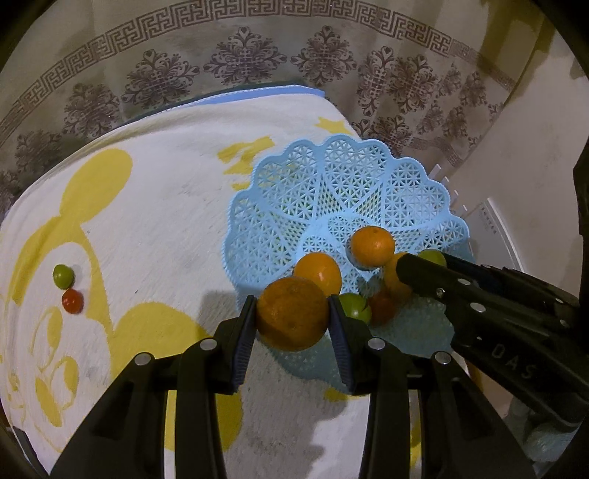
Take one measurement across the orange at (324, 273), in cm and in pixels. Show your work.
Actual size ≈ 3.7 cm
Endpoints: (300, 259), (341, 284)
Apparent size = √((341 − 300)² + (284 − 259)²) = 48 px
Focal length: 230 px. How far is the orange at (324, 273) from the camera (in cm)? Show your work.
Distance from the camera = focal length × actual size / apparent size = 230 × 3.7 / 48 = 17.7 cm
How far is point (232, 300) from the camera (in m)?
0.185
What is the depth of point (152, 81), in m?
0.258
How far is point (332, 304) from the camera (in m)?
0.109
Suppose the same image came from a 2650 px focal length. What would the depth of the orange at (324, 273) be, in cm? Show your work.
Distance from the camera = focal length × actual size / apparent size = 2650 × 3.7 / 48 = 204.3 cm
